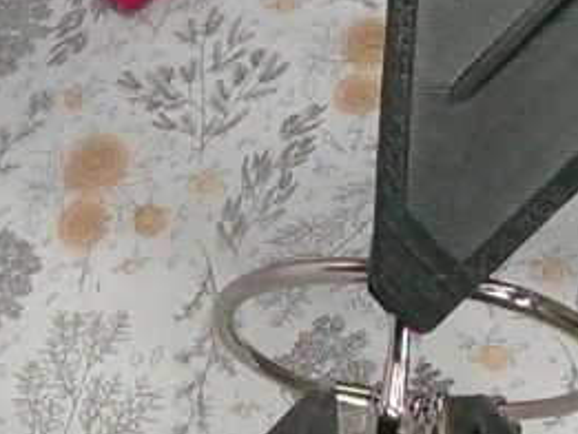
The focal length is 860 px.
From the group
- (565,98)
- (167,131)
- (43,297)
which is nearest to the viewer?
(565,98)

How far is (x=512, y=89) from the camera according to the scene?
13.3 centimetres

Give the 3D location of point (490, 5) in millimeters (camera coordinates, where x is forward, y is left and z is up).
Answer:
(134, -31, 33)

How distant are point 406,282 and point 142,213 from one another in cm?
39.0

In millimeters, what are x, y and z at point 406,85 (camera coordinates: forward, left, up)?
(133, -18, 20)

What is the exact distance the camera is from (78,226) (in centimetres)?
51.2

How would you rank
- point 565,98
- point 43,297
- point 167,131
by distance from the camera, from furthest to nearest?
point 167,131, point 43,297, point 565,98

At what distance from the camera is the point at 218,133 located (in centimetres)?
52.9

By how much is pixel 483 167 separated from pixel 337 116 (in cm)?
39.1

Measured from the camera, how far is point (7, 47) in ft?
1.944

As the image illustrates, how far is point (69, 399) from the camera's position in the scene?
45.9 cm

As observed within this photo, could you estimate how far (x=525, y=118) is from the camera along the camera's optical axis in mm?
132

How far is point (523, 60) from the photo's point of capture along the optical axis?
13.3 centimetres

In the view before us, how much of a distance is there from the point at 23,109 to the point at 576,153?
0.482 metres

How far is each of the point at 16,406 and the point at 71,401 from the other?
0.030 metres

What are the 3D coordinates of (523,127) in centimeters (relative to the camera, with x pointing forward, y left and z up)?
(13.2, -3.7, 1.4)

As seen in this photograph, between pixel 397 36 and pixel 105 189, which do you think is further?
pixel 105 189

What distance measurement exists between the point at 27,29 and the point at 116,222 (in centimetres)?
16.7

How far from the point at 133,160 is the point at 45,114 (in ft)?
0.232

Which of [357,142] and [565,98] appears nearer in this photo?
[565,98]

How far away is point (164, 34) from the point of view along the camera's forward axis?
1.890 ft

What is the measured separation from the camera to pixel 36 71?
1.897 ft
